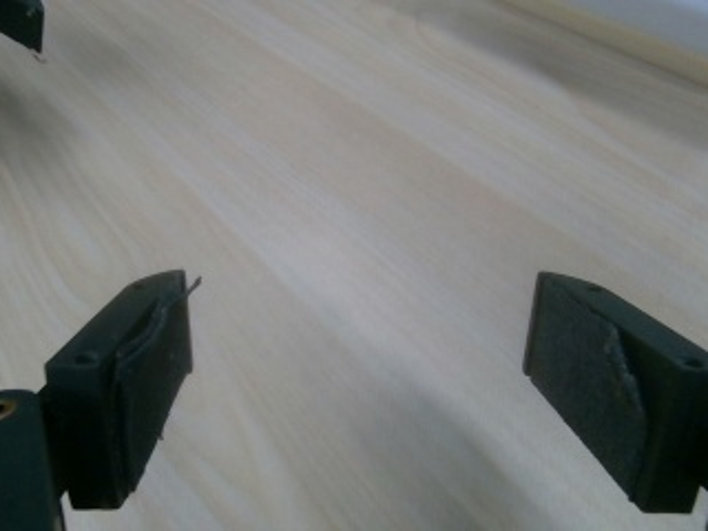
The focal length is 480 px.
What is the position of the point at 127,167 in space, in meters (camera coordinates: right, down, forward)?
(-0.101, -0.044, 0.205)

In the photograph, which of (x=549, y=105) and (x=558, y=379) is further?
(x=549, y=105)

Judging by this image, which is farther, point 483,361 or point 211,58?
point 211,58

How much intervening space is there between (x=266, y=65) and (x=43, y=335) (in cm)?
15.9

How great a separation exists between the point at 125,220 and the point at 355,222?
0.308ft

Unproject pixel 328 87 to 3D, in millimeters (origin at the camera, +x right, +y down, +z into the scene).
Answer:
(-12, -82, 221)

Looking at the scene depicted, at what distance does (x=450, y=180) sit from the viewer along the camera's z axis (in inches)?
7.28

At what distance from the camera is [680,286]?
15.5 centimetres

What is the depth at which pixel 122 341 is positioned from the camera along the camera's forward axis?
6.7cm

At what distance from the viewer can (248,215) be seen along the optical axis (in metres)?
0.184

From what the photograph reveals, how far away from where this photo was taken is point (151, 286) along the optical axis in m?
0.085

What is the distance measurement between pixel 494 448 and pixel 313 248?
86 mm

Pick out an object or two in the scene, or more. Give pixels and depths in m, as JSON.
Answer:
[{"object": "bench", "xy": [377, 189], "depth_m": 0.186}, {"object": "rack", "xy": [684, 38], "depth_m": 0.196}]

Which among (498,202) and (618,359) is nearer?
(618,359)

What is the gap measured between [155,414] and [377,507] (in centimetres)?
7.7

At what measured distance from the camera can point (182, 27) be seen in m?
0.261

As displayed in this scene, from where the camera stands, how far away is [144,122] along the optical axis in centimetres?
22.0

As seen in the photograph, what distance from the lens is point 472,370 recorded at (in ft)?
0.477
